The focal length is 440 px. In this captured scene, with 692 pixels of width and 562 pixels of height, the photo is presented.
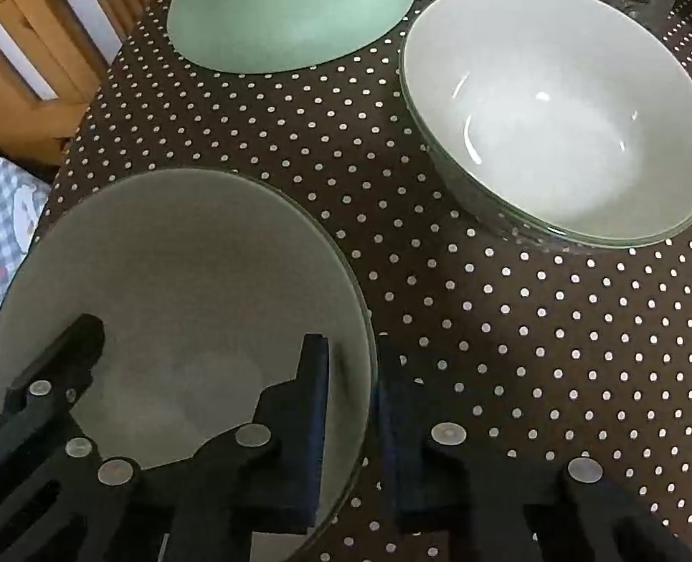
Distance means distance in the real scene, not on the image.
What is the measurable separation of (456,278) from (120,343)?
5.31 inches

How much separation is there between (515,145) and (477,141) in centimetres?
1.8

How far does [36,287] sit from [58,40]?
0.420 metres

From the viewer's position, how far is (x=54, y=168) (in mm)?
631

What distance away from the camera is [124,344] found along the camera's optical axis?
146mm

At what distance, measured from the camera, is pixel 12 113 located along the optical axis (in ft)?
1.618

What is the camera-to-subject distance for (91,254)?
13.2 cm

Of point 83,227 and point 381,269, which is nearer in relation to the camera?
point 83,227

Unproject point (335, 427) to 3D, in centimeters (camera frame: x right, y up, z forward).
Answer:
(-0.2, -3.6, 10.5)

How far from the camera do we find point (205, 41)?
0.757ft

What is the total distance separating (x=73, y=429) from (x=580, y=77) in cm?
23.1

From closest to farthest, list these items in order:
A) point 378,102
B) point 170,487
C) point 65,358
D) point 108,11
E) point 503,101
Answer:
1. point 170,487
2. point 65,358
3. point 503,101
4. point 378,102
5. point 108,11

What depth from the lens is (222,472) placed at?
0.069 meters

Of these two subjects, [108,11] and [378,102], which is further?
[108,11]

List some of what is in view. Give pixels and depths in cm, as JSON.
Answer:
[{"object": "white bowl", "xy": [556, 134], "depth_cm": 17.1}, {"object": "wide pale grey-green bowl", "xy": [178, 275], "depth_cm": 14.4}, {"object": "dotted brown tablecloth", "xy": [564, 356], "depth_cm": 16.6}]

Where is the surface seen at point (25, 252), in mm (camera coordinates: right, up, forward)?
(-446, 27, 498)

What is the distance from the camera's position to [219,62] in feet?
0.754

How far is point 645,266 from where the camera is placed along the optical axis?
17.4cm
